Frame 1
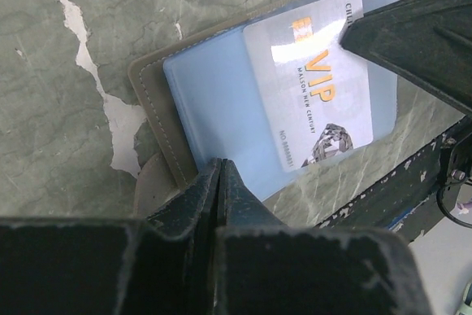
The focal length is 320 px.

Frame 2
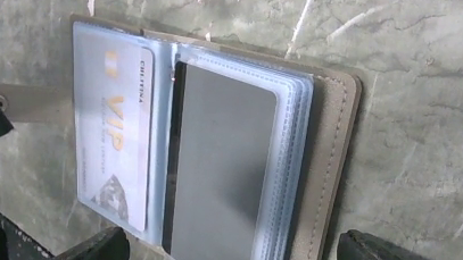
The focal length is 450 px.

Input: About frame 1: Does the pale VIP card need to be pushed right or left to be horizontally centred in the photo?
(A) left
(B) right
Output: A
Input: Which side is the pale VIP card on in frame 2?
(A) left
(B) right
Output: A
